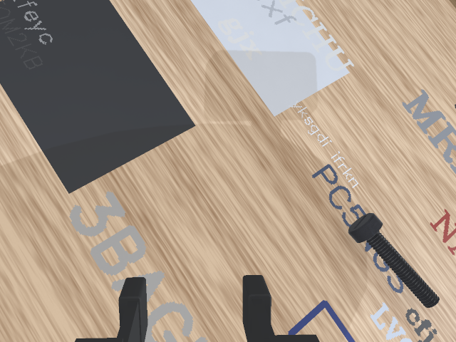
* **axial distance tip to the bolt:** 3.2in.
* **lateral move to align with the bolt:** Right: 4.6in.
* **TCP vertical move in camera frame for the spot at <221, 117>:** Up.
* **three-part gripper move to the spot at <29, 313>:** Left: 3.0in, down: 0.8in, forward: 1.0in.
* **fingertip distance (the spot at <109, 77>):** 5.7in.
